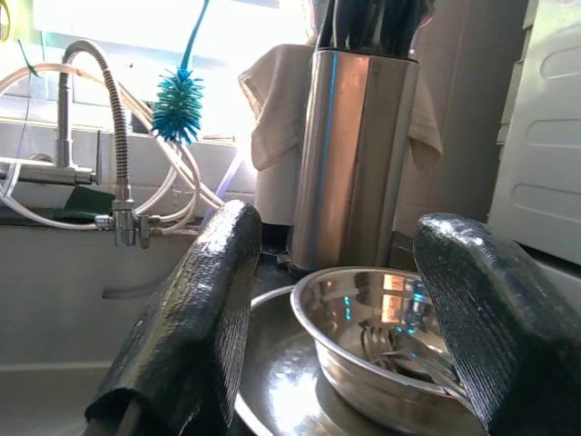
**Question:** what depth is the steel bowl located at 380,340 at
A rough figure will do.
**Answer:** Around 10 inches.

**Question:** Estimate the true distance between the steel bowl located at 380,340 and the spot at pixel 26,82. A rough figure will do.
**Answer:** approx 22 inches

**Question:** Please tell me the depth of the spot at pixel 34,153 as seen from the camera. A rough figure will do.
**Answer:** I'd say 21 inches.

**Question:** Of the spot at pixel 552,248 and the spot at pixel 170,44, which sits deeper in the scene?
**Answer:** the spot at pixel 170,44

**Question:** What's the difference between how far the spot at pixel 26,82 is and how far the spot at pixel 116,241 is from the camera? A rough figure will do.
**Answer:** About 3 inches.

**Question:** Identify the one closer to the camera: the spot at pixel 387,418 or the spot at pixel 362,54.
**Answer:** The spot at pixel 387,418 sits closer.

